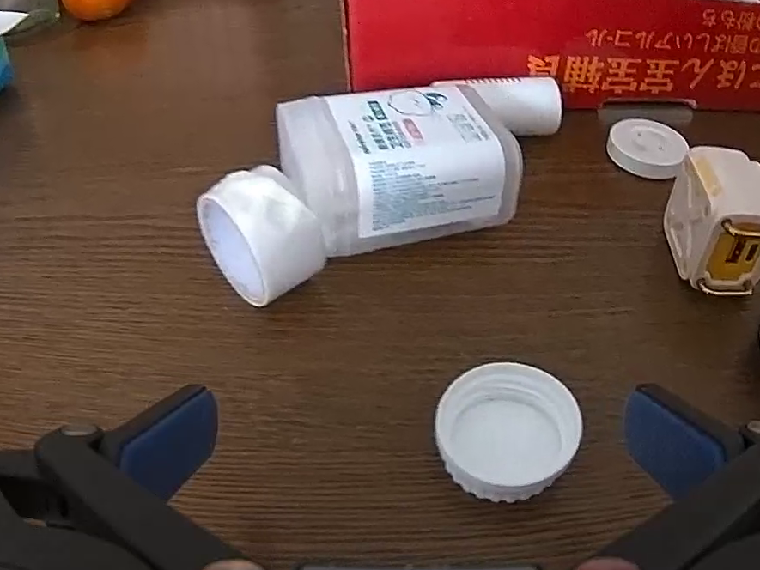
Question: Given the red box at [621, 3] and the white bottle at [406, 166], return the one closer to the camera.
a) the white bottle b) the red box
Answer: a

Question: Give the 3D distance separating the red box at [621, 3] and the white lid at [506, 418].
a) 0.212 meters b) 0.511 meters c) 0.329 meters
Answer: a

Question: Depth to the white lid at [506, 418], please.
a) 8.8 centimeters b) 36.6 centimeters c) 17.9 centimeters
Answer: c

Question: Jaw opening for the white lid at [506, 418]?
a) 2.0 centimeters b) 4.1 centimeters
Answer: b

